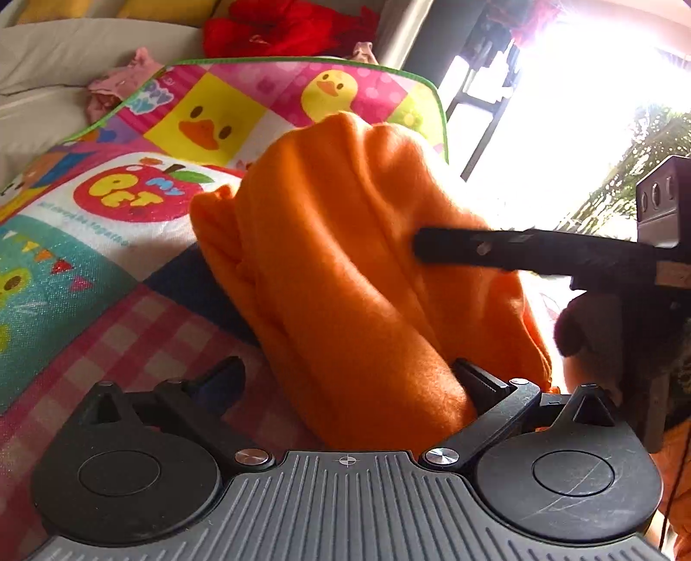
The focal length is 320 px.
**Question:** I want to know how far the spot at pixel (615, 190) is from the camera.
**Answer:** I'd say 132.3 cm.

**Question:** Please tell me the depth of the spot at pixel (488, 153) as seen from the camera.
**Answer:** Estimated at 262.3 cm.

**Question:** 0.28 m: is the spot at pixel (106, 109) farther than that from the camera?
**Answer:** yes

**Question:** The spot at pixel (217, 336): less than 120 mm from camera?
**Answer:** no

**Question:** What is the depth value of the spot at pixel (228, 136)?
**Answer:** Its depth is about 56.4 cm.

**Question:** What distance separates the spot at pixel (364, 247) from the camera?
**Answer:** It's about 14.6 cm away.

